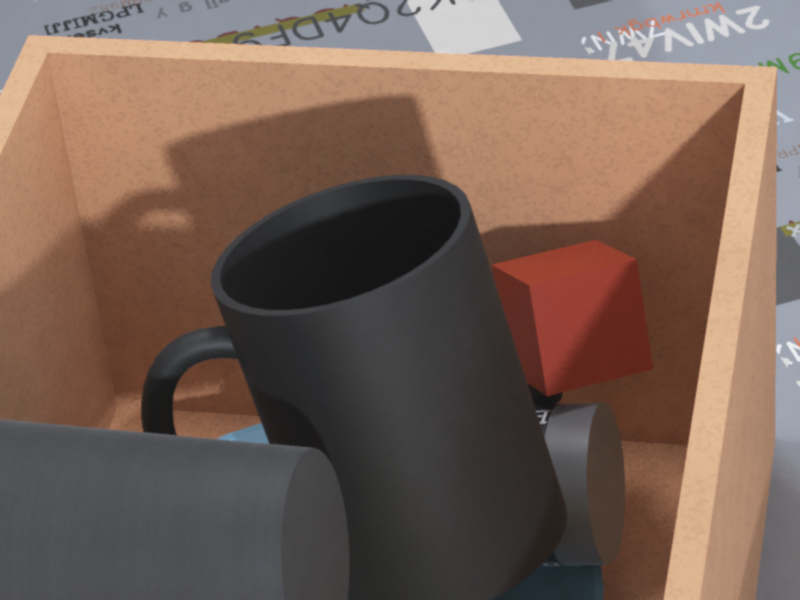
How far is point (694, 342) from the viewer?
3.375 feet

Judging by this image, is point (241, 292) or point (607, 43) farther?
point (607, 43)

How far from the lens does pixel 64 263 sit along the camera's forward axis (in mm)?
1029

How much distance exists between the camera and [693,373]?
40.88 inches

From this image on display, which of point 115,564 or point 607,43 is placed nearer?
point 115,564

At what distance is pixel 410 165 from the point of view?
39.34 inches

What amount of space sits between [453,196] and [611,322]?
4.07 inches

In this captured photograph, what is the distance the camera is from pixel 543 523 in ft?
2.928

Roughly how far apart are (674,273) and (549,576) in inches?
4.54

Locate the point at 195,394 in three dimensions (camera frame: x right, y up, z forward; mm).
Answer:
(-78, -36, 1092)

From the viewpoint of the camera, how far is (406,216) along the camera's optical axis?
2.965ft

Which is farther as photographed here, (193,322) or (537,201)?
(193,322)

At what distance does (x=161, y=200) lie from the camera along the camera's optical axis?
1031mm

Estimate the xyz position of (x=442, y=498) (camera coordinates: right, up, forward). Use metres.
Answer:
(0.013, -0.060, 0.866)

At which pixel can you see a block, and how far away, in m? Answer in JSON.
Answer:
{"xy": [575, 316], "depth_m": 0.952}

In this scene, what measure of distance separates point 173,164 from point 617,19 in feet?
1.054

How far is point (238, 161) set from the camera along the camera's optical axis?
1012mm

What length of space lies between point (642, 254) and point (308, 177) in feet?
0.394
